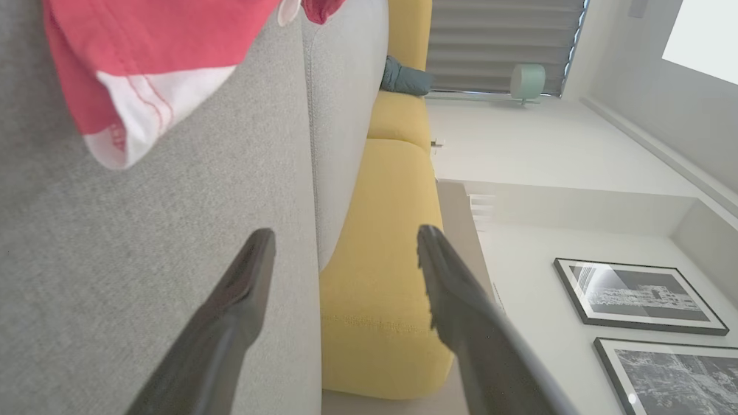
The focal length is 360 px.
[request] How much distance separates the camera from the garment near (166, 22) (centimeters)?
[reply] 11.7 cm
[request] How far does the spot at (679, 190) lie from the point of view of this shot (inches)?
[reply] 84.5 in
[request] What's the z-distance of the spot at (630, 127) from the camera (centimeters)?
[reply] 291.5 cm
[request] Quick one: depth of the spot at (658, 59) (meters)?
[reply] 2.814 m
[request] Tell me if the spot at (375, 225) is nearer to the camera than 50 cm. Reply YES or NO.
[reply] NO
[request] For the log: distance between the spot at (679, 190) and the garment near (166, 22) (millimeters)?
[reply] 2754 mm
